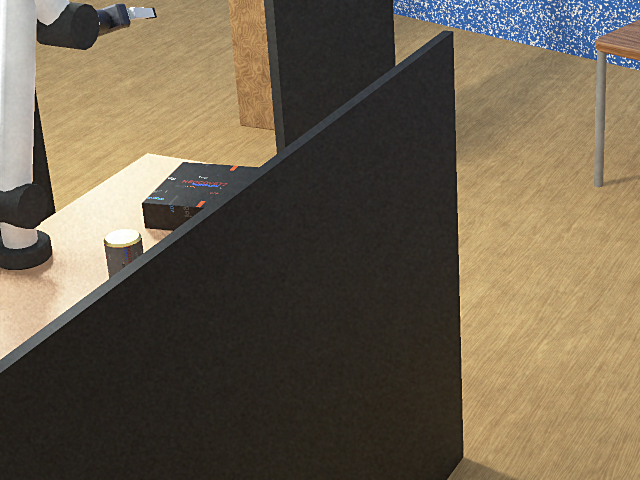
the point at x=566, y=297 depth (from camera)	3.65 metres
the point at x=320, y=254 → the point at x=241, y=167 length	0.61 metres
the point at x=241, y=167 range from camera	2.85 metres
